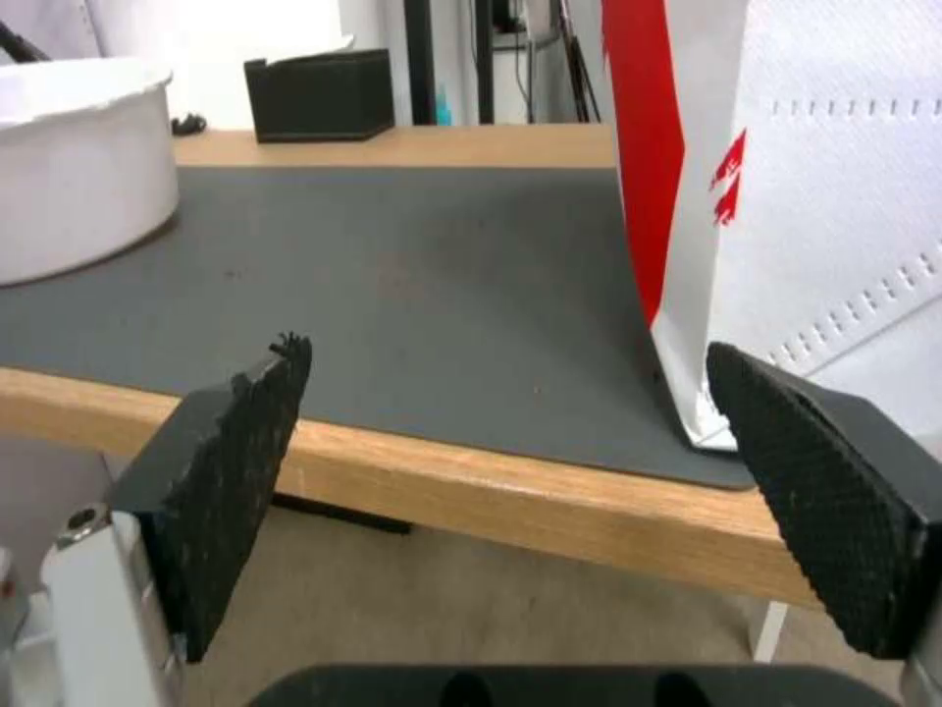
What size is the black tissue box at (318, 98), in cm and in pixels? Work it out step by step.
True size ≈ 23.0 cm
Endpoints: (251, 104), (392, 92)
Size in the image = √((392 - 251)² + (104 - 92)²) = 142 px
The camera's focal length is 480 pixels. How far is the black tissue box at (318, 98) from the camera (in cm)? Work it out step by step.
Depth = focal length × true size / size in the image = 480 × 23.0 / 142 = 77.7 cm
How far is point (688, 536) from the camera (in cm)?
19.8
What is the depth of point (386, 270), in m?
0.375
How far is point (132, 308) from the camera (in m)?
0.359
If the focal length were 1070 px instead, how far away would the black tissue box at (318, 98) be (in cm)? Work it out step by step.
Depth = focal length × true size / size in the image = 1070 × 23.0 / 142 = 173.3 cm
